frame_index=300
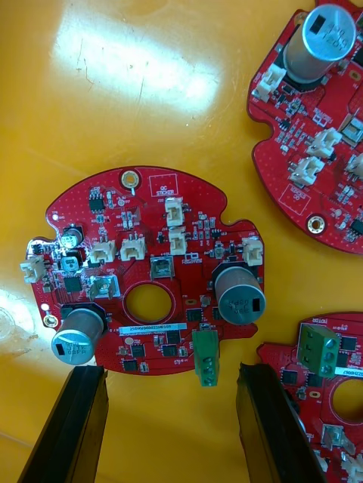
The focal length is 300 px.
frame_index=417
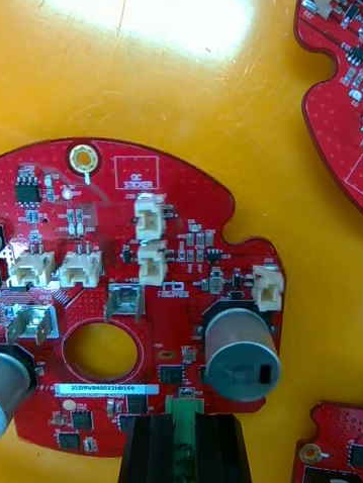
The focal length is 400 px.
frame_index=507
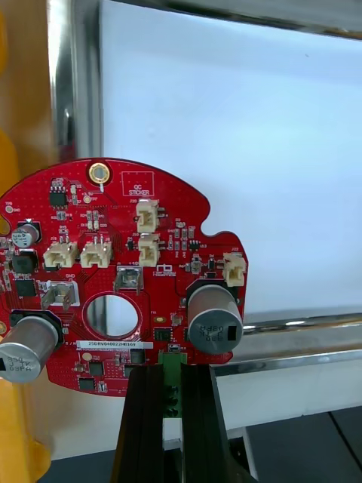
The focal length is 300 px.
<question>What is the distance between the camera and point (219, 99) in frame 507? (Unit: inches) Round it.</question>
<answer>Looking through the camera, point (219, 99) in frame 507 is about 7 inches away.</answer>
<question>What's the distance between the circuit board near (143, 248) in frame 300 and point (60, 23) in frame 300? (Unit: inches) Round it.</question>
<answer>The circuit board near (143, 248) in frame 300 and point (60, 23) in frame 300 are 4 inches apart.</answer>
